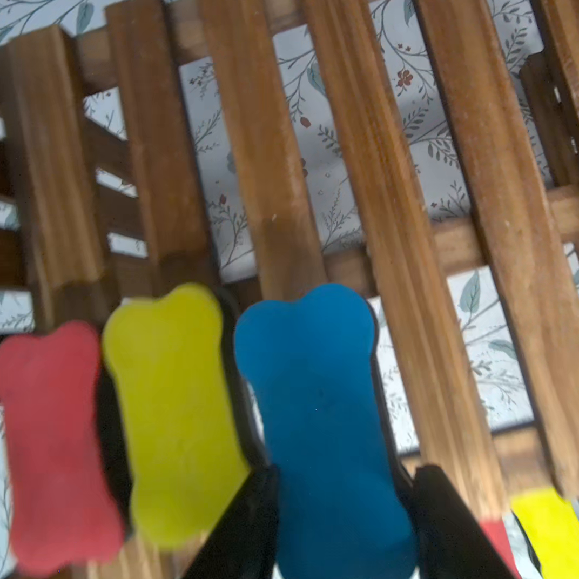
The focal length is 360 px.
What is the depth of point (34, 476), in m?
0.11
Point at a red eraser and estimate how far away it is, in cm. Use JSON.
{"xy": [66, 523], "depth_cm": 11.0}
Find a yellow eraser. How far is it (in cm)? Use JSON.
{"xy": [160, 342], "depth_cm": 11.3}
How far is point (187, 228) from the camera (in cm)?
13.2
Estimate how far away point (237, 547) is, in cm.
6.7
